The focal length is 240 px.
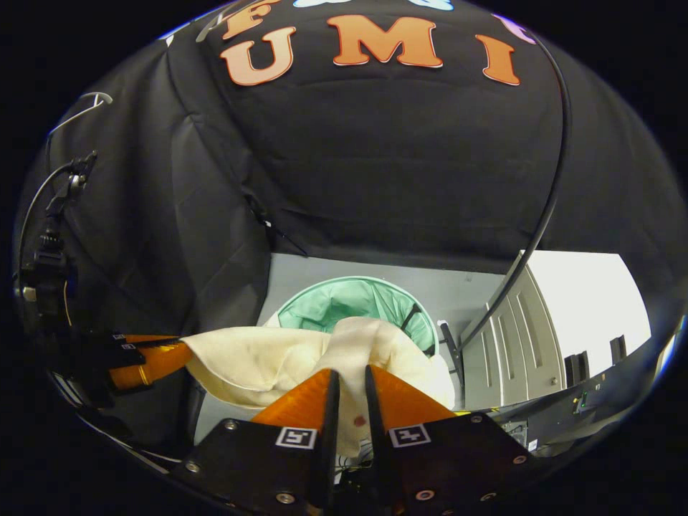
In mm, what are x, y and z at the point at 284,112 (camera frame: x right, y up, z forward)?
(-212, 587, 636)

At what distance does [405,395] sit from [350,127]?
0.84m

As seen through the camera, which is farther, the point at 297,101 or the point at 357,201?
the point at 357,201

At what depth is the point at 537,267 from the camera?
41.4 cm

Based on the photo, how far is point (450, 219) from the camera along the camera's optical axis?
2.999 ft

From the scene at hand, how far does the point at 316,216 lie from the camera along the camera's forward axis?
983 millimetres

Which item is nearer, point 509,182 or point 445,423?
point 445,423

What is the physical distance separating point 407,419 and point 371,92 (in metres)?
0.87

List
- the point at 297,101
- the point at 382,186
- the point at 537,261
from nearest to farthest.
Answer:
1. the point at 537,261
2. the point at 297,101
3. the point at 382,186

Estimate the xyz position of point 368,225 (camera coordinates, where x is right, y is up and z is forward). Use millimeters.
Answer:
(108, 163, 991)

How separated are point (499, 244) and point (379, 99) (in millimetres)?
932

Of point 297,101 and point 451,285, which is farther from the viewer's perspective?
point 451,285

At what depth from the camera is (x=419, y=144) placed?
70.1 cm

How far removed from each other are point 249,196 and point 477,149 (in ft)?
3.20

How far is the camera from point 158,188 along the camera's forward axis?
60.1cm

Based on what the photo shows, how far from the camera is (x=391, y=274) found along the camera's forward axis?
1.07m

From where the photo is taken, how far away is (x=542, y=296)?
1.177 ft

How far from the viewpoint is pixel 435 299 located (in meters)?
0.95

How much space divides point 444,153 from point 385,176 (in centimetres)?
25.4

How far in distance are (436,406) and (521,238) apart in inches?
47.87

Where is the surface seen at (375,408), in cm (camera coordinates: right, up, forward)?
(1.5, -8.3, 8.9)

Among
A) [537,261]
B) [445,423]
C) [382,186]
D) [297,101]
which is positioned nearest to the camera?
[445,423]

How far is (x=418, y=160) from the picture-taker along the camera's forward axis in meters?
0.75
